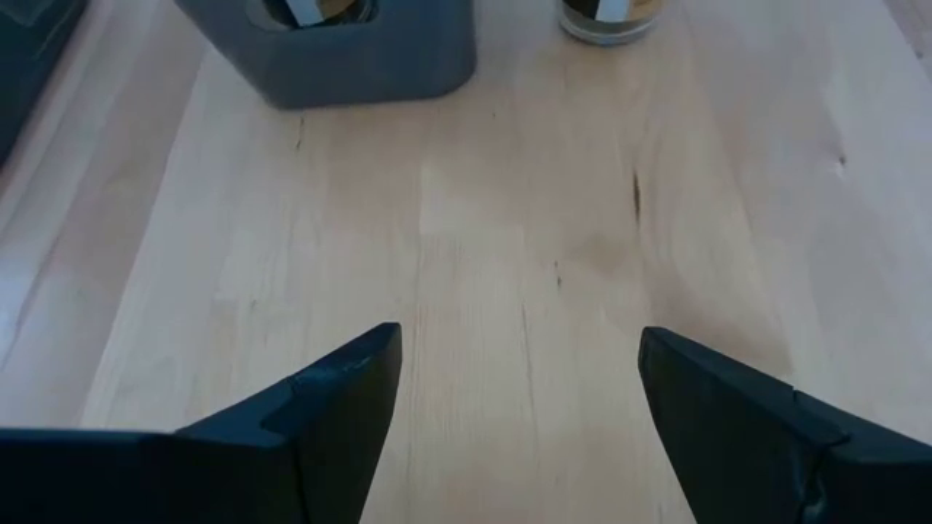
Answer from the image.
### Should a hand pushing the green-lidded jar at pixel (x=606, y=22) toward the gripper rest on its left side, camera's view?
no

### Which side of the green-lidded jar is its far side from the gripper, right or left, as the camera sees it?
right

